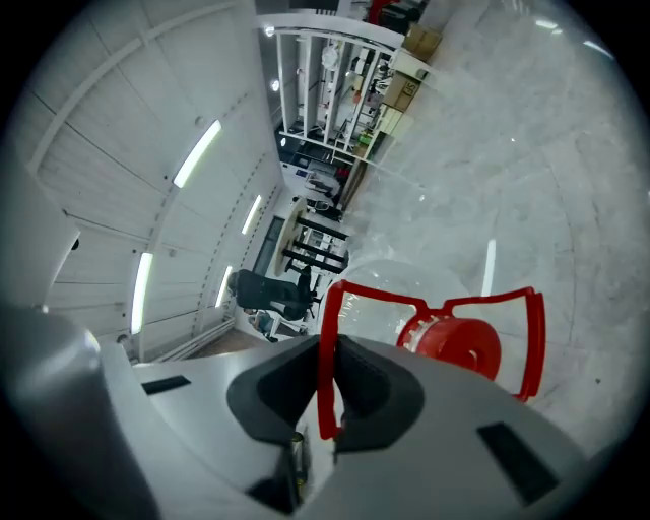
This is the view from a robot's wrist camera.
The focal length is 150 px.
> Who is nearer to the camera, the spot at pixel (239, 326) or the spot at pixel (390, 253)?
spot at pixel (390, 253)
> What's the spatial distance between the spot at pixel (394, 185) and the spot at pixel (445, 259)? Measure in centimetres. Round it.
91
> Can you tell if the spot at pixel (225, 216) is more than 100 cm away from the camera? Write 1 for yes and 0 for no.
1
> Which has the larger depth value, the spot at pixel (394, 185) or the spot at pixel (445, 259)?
spot at pixel (394, 185)
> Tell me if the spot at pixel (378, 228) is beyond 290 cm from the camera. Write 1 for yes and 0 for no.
0
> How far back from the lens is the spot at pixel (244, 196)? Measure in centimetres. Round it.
392
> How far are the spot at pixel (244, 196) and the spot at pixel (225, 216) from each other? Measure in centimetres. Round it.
87
